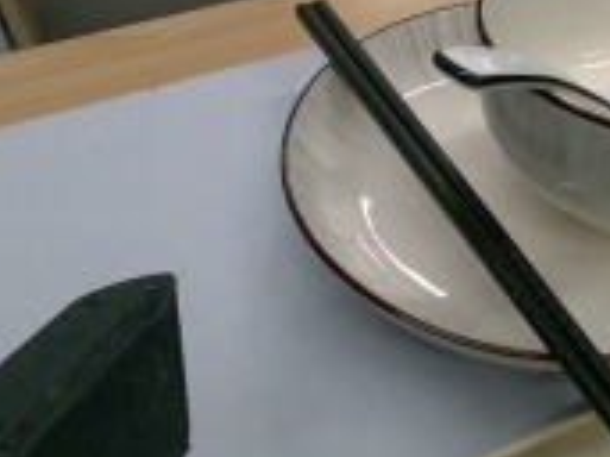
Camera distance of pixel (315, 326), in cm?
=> 24.4
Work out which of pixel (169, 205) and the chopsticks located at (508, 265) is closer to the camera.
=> chopsticks located at (508, 265)
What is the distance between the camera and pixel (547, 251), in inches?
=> 9.6
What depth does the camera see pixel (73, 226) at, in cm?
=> 29.1
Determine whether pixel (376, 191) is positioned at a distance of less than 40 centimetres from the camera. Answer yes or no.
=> Yes
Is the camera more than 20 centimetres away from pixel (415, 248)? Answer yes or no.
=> Yes
